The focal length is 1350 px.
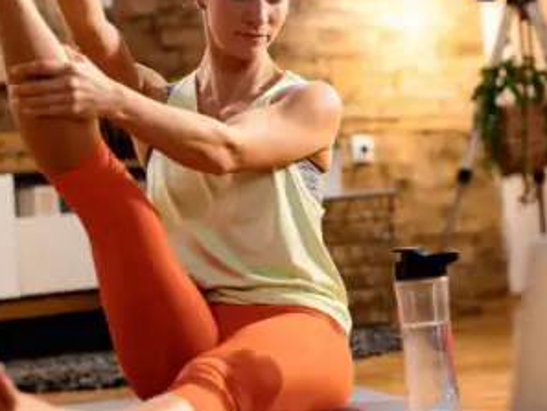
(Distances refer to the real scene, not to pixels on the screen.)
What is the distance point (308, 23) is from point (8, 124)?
137cm

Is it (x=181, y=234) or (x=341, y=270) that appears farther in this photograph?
(x=341, y=270)

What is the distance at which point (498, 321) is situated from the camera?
16.0 ft

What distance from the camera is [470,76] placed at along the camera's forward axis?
5936 millimetres

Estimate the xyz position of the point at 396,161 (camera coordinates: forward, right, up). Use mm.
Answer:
(5705, 524, 188)

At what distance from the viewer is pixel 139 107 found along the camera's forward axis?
5.93 ft

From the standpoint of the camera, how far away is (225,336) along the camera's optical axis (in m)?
2.07

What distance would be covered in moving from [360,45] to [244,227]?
365 centimetres

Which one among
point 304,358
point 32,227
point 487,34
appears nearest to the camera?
point 304,358

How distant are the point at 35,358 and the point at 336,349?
2829 mm

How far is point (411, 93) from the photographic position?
5771 mm

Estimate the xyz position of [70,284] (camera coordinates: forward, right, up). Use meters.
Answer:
(4.55, -0.68, -0.26)

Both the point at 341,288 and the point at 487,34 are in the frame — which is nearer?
the point at 341,288

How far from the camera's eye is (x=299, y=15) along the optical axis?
218 inches

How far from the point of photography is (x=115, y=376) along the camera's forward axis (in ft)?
12.7

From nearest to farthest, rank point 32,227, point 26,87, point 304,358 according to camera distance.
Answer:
1. point 26,87
2. point 304,358
3. point 32,227

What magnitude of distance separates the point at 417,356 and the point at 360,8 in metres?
3.72

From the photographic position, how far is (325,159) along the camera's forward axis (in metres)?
2.26

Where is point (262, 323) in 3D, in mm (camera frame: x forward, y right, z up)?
(2035, -16, -177)

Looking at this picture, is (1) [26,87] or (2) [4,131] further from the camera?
(2) [4,131]

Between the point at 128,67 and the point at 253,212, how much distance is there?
1.04 ft

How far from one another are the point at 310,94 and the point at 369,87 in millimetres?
3612

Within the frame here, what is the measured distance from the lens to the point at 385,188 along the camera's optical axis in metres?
5.70
